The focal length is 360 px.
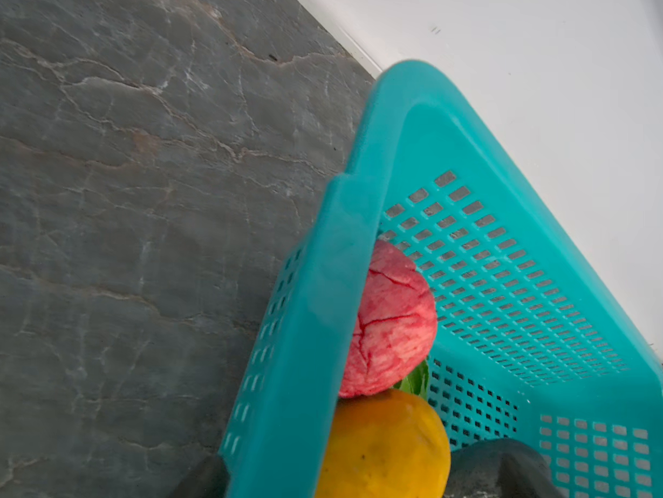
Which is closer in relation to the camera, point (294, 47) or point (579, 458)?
point (294, 47)

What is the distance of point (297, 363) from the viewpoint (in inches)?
3.36

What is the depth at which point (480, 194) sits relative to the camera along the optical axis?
161mm

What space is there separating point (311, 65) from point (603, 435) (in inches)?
14.21

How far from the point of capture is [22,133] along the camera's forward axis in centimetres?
16.4

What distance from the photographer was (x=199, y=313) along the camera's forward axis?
183 millimetres

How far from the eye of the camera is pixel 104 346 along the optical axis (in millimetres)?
161

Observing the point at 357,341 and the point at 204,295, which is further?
the point at 204,295

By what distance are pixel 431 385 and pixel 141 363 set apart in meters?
0.19

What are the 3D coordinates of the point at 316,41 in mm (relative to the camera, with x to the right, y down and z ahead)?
(-9, -141, 276)

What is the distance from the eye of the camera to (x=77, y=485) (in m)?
0.14

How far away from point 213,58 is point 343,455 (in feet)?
0.69

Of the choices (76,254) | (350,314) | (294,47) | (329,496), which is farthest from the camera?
(294,47)

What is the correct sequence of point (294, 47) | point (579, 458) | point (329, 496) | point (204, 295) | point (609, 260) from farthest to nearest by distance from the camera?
point (609, 260) > point (579, 458) > point (294, 47) > point (204, 295) > point (329, 496)

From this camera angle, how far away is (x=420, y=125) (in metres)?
0.14

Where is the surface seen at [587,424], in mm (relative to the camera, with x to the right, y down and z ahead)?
(222, 142, 292)

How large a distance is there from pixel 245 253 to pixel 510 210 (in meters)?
0.14

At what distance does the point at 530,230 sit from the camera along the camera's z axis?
0.563 ft

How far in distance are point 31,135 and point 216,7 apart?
0.418 ft

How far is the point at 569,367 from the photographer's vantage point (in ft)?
0.93

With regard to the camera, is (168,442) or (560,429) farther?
(560,429)

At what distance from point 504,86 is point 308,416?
327mm

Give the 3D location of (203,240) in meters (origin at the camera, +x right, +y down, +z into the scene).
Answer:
(-0.065, -0.004, 0.193)
